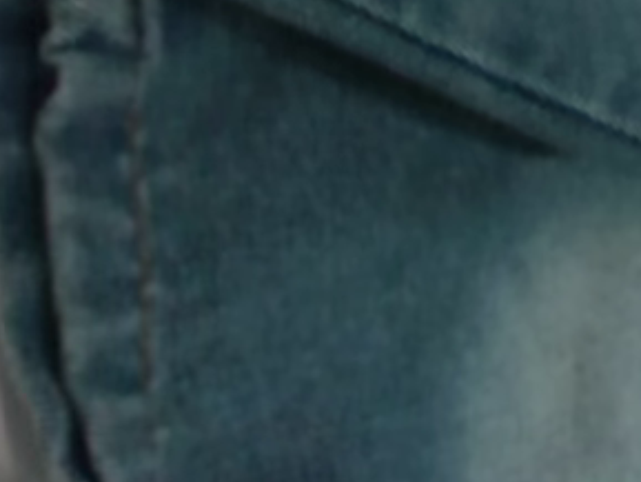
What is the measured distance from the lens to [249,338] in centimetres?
20.3

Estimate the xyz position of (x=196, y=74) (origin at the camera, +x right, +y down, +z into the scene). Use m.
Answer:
(-0.018, -0.025, 0.201)

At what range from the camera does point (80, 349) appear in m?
0.180

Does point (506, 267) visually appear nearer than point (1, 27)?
No

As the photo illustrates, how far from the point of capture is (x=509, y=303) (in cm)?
25.4

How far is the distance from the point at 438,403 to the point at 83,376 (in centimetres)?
7.7

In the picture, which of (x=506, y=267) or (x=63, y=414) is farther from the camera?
(x=506, y=267)

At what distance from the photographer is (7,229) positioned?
17.6 cm

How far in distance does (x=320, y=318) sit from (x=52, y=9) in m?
0.068

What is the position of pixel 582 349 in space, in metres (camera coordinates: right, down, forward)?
(0.053, 0.022, 0.272)

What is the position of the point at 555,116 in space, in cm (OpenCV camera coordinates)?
(4.1, -2.1, 23.2)

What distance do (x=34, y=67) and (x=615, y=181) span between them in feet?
0.488

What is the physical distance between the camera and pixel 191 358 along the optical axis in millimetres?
193

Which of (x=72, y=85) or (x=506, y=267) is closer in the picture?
(x=72, y=85)

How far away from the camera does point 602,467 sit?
0.897 feet

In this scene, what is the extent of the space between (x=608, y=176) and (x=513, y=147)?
3.5 centimetres

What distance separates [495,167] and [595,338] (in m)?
0.046

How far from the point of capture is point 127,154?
187 millimetres

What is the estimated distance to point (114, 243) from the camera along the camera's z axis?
0.184m

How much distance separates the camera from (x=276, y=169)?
21.0cm
